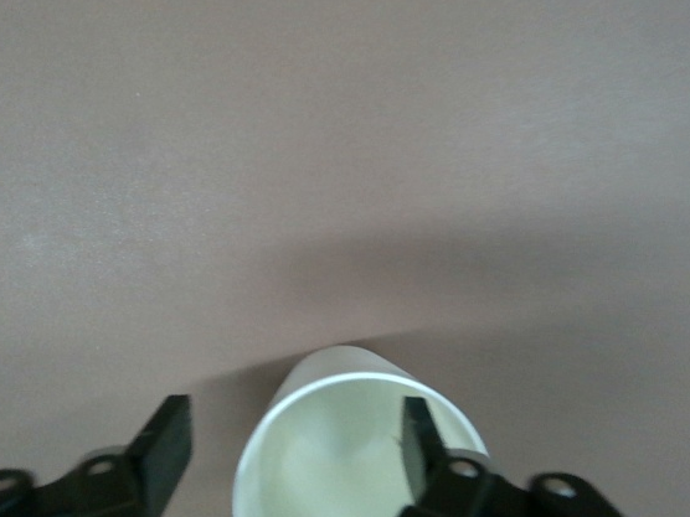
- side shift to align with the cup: 0.008 m right
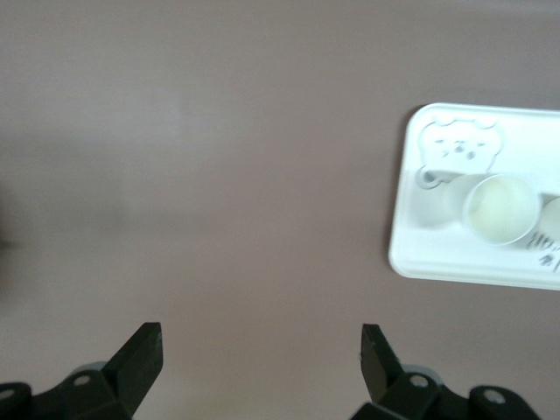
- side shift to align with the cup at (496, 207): 0.278 m right
